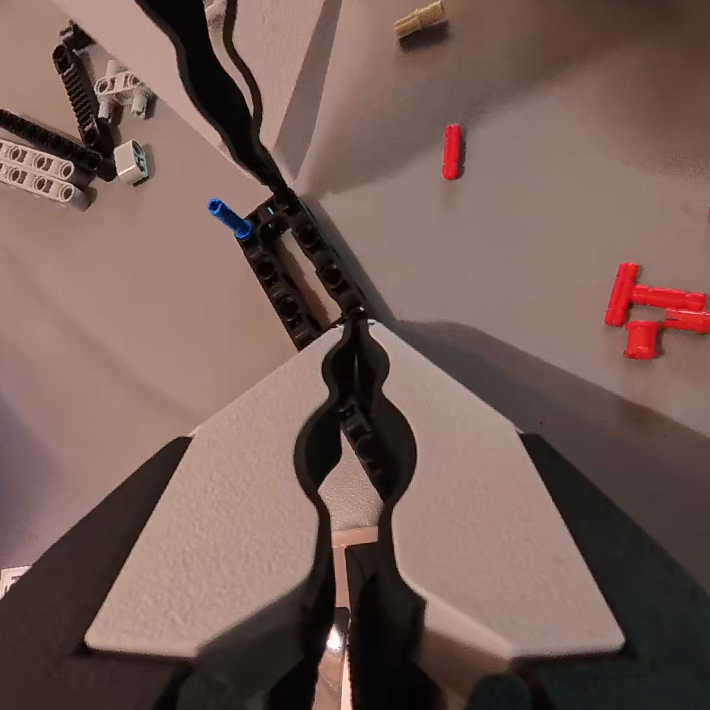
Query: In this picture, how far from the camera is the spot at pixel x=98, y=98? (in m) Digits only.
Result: 0.220
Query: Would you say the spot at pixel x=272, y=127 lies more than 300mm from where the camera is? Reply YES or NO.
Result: NO
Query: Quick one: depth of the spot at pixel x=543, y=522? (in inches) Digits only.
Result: 3.0
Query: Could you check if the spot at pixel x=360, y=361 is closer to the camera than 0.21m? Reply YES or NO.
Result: YES
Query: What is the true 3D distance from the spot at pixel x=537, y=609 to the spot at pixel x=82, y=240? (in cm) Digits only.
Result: 20.8
